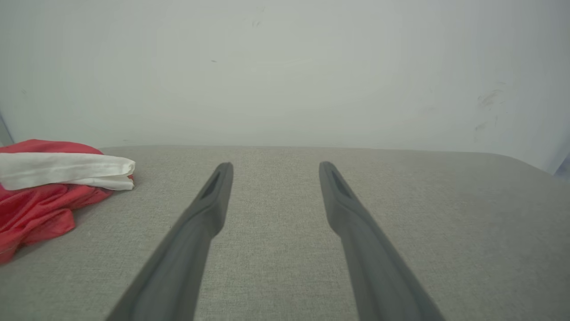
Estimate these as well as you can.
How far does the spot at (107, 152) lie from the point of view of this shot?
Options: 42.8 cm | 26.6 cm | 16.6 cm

42.8 cm

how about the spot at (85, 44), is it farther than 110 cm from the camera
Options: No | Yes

No

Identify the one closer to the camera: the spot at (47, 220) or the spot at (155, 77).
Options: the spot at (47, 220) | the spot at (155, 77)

the spot at (47, 220)

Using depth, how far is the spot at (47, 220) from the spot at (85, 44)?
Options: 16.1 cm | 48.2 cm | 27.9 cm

48.2 cm

